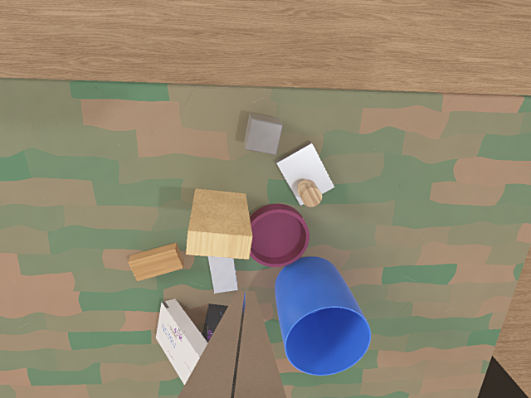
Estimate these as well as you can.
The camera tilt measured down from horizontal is 67°.
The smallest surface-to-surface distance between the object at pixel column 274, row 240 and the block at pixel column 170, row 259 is 9.2 cm.
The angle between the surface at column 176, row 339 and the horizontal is 58°.
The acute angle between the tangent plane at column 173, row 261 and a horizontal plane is 0°.
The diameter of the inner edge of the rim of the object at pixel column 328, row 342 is 10.6 cm.
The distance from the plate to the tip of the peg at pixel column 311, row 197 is 3.1 cm.
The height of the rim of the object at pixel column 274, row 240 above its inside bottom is 1.8 cm.
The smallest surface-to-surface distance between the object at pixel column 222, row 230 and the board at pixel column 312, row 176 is 5.6 cm.
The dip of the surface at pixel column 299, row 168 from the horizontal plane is 0°.
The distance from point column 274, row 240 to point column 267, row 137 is 16.2 cm.
